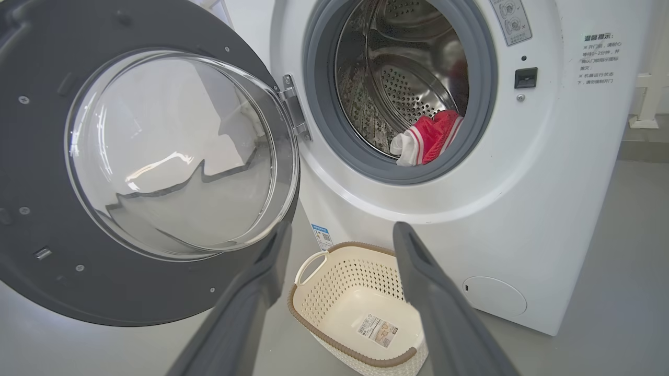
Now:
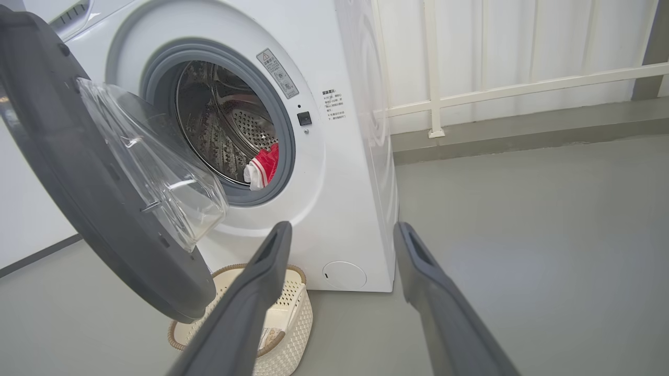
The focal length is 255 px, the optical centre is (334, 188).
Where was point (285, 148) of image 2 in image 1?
[475, 118]
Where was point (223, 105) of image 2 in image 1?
[373, 59]
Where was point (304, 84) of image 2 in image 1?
[550, 24]
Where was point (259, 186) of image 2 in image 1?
[411, 162]
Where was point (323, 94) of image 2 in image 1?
[585, 40]
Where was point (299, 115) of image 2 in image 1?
[518, 72]
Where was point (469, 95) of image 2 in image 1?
out of view
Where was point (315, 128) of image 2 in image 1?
[539, 95]
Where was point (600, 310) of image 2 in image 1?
out of view
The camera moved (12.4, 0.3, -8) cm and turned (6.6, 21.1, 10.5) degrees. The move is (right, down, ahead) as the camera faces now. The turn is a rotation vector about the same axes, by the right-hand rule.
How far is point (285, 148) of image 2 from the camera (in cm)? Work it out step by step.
In image 1: (475, 118)
Lens distortion: small
With the camera's turn undone = (475, 118) rotated by (-6.6, -21.1, -10.5) degrees = (357, 142)
Shift in x = 357 - 285 = 72 px
Pixels from centre = 357 - 334 = 23 px
Depth = (focal length * move right - pixels from centre * move ahead) / shift = (255 * 12.4 - 23 * (-8)) / 72 = (3162 - (-184)) / 72 = 3346 / 72 = 46.5 cm
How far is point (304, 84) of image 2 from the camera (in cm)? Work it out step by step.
In image 1: (550, 24)
Lens distortion: too large to triangulate
Estimated depth ~ 39.2 cm
